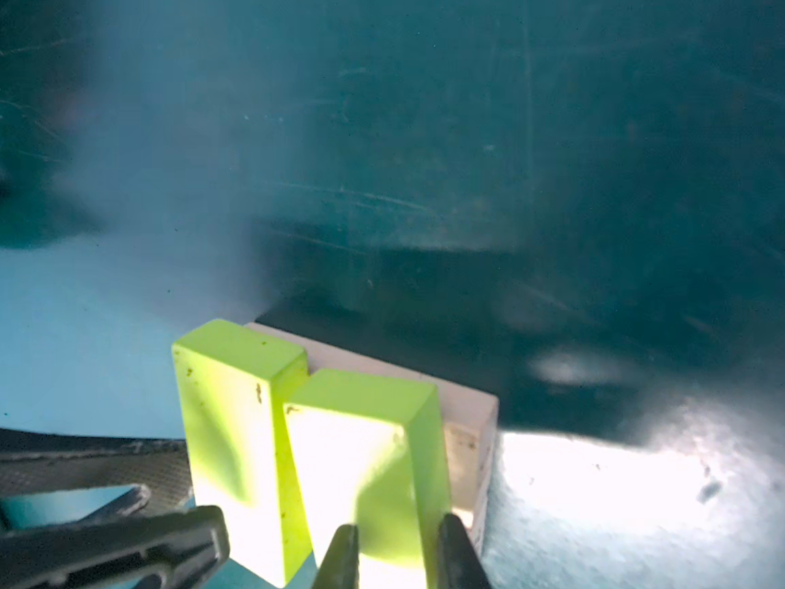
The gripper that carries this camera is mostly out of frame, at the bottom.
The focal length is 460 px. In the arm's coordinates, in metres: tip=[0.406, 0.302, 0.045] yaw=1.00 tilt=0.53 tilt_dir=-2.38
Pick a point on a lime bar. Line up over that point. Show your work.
Lime bar: pixel (242, 369)
Going straight down, the gripper lands at: (380, 547)
Error right in the image ≈ -0.034 m
Error up in the image ≈ 0.029 m
Image right, in the arm's axes = (cos(yaw), sin(yaw)) = (cos(1.00), sin(1.00)) = (0.540, 0.841)
Image up, in the arm's axes = (-sin(yaw), cos(yaw)) = (-0.841, 0.540)
Move = error right · image right + error up · image up = -0.034 · (0.540, 0.841) + 0.029 · (-0.841, 0.540) = (-0.043, -0.013) m
New position = tip + move = (0.406, 0.302) + (-0.043, -0.013) = (0.363, 0.289) m
Distance to move = √((-0.043)² + (-0.013)²) = 0.045 m
Lined up before the move (within 0.02 m)? 0.045 ≥ 0.02, so no
